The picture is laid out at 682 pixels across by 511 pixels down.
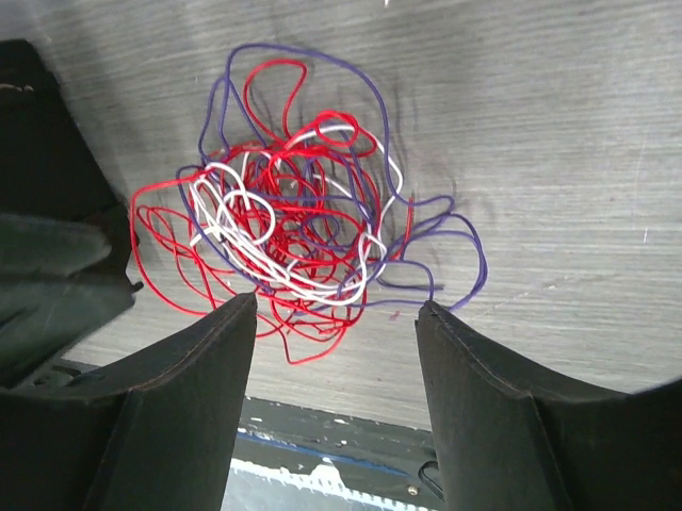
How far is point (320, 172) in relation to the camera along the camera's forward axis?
0.764ft

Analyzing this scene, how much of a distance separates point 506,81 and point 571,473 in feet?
0.554

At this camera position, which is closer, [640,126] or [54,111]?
[640,126]

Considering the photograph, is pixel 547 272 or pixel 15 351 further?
pixel 547 272

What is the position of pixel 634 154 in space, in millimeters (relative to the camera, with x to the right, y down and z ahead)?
(127, -44, 179)

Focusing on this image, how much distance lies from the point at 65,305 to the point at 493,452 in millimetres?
176

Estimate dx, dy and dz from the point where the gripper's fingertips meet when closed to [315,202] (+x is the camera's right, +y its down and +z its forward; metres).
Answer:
(-0.012, -0.048, 0.088)

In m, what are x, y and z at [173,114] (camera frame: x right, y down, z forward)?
(-0.101, -0.084, 0.247)

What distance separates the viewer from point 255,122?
23.2 cm

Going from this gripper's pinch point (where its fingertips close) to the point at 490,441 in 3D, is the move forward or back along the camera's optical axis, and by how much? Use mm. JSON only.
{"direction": "back", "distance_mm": 73}

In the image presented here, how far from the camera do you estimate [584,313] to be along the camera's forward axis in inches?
8.91

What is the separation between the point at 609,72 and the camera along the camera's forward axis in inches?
6.58

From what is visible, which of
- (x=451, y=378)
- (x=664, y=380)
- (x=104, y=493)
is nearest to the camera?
(x=104, y=493)

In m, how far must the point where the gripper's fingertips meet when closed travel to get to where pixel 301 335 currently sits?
0.171

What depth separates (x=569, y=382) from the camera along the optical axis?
0.076m

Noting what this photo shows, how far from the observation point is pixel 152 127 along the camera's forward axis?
0.842 feet

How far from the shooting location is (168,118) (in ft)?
0.818

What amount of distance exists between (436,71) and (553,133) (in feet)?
0.195

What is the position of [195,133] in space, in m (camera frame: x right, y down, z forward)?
(-0.088, -0.073, 0.249)

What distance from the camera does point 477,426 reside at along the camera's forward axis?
8.3 cm

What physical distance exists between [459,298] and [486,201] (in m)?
0.065

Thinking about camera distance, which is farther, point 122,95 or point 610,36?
point 122,95

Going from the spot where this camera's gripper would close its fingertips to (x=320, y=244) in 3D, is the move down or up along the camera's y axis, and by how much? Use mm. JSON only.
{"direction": "up", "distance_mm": 24}

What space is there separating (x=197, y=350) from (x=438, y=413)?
0.068 meters

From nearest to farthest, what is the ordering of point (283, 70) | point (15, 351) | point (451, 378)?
1. point (451, 378)
2. point (15, 351)
3. point (283, 70)

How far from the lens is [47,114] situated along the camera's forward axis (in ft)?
0.842

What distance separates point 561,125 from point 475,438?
0.503 ft
